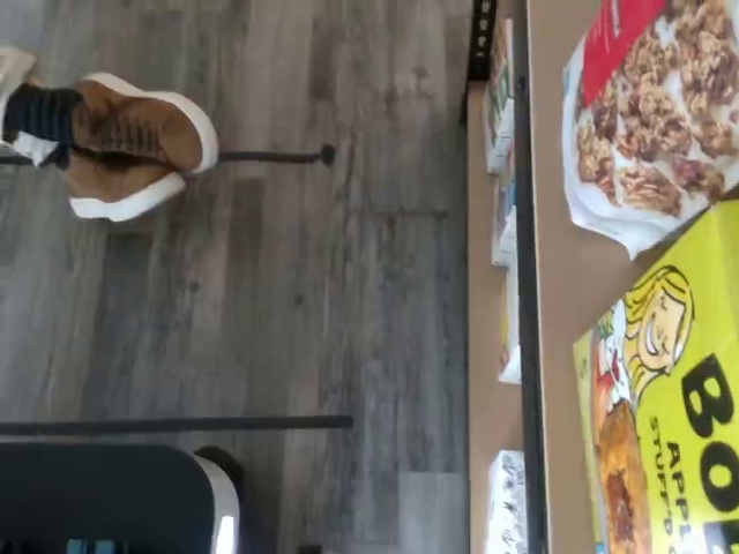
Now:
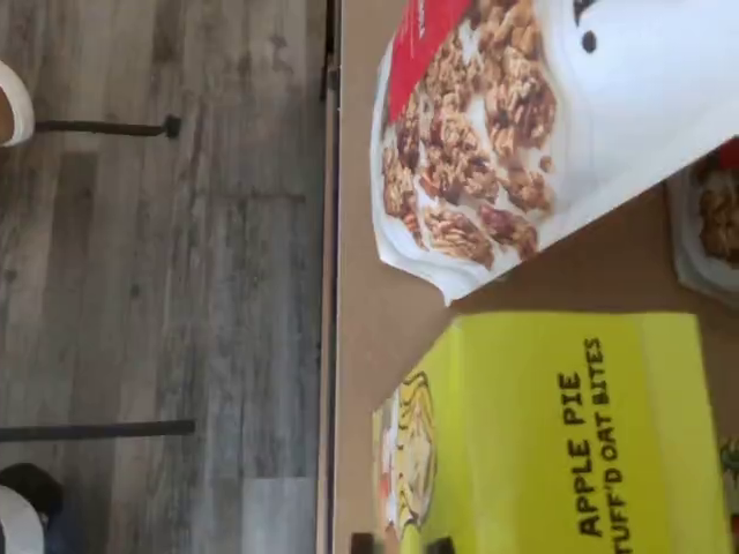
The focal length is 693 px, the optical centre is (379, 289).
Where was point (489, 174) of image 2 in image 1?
[683, 132]
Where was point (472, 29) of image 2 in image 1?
[668, 23]
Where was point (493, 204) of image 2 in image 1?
[686, 156]
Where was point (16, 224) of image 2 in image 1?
[198, 244]
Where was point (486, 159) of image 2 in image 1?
[682, 119]
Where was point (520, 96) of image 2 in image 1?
[711, 67]
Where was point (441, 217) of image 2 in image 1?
[636, 174]
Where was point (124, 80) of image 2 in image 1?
[286, 115]
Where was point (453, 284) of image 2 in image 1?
[639, 238]
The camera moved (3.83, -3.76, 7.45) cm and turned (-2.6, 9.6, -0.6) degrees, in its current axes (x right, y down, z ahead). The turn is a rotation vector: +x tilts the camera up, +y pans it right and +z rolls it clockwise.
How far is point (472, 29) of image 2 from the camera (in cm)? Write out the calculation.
In image 1: (668, 23)
Lens distortion: small
With the camera's turn undone = (668, 23) rotated by (2.6, -9.6, 0.6) degrees = (546, 4)
Parallax in x = 546 - 472 = 74 px
Pixels from centre = 546 - 379 = 167 px
Depth = (focal length · move right - pixels from centre · move ahead) / parallax = (693 · 3.83 - 167 · 7.45) / 74 = (2654.19 - 1244.15) / 74 = 1410.04 / 74 = 19.1 cm
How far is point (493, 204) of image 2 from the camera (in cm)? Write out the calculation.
In image 1: (686, 156)
Lens distortion: small
With the camera's turn undone = (686, 156) rotated by (2.6, -9.6, 0.6) degrees = (559, 134)
Parallax in y = 134 - 204 = -70 px
Pixels from centre = 134 - 289 = -155 px
Depth = (focal length · move down - pixels from centre · move ahead) / parallax = (693 · (-3.76) - (-155) · 7.45) / (-70) = (-2605.68 - (-1154.75)) / (-70) = -1450.93 / (-70) = 20.7 cm
